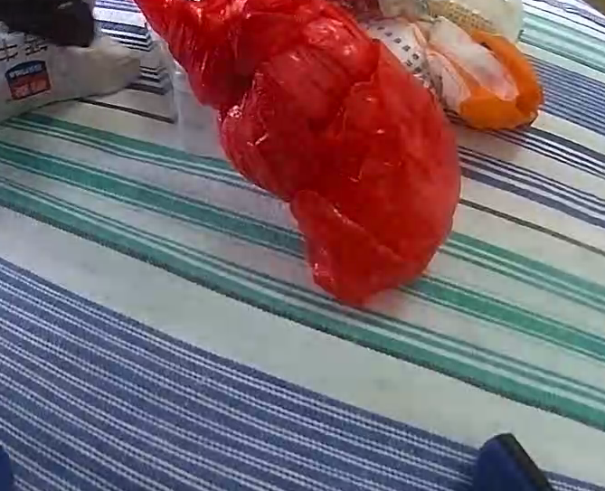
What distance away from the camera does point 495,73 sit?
0.17 meters

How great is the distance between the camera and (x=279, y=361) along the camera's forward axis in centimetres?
12.5

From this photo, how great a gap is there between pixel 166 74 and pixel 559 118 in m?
0.16

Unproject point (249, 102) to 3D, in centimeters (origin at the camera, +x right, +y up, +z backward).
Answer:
(-1.2, 3.4, -12.7)

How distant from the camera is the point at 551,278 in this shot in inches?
5.87

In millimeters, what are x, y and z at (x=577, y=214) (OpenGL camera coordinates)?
(92, 12, -169)

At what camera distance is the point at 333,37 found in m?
0.12

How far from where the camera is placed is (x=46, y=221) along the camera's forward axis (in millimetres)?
148

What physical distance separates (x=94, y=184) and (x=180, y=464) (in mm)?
92

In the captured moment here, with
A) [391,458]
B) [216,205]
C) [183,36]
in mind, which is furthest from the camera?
[216,205]

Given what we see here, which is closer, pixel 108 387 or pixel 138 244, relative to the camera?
pixel 108 387

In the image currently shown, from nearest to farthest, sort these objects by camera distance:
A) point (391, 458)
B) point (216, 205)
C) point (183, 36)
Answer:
1. point (391, 458)
2. point (183, 36)
3. point (216, 205)

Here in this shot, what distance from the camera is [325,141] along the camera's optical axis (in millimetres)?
119

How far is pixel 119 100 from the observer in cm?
19.1

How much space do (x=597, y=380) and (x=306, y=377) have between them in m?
0.08

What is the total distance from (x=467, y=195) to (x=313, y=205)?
0.215 feet

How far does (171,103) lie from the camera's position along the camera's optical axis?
0.622ft

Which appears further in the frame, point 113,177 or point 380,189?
point 113,177

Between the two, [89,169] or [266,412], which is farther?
[89,169]

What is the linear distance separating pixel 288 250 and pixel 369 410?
4.9 centimetres

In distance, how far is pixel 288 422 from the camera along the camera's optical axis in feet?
0.38

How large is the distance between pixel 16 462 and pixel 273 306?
7.1cm

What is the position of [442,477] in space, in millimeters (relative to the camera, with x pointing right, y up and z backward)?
(31, -48, -108)
